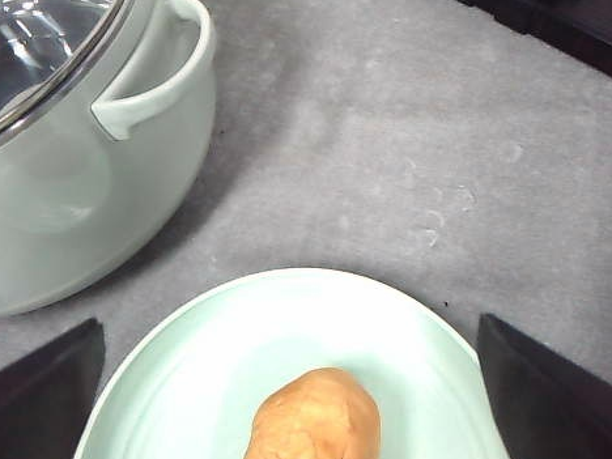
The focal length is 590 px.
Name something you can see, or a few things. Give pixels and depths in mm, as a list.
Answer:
- sage-green steamer (58,171): 249 mm
- green plate (183,386): 302 mm
- orange-brown potato (307,443): 232 mm

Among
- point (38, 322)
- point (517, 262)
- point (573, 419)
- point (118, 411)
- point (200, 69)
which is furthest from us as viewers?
point (38, 322)

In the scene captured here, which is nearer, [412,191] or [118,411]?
[118,411]

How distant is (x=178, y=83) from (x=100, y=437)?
168mm

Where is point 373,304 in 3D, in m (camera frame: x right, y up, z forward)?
(0.033, -0.037, 0.295)

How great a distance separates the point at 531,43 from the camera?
380mm

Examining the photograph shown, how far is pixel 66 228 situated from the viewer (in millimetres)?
271

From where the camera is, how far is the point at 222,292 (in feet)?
0.987

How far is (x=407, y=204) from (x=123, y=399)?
0.596 feet

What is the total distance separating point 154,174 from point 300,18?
7.53 inches

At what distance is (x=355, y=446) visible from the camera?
0.771 ft

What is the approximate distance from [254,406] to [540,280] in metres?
0.158

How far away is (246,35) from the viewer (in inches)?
16.55

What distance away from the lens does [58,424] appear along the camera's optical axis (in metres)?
0.104

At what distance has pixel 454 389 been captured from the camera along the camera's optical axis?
0.920 feet

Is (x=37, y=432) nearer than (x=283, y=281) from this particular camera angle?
Yes

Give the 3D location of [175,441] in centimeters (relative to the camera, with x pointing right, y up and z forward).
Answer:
(-6.3, -10.3, 29.3)

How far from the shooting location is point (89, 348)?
0.115 m
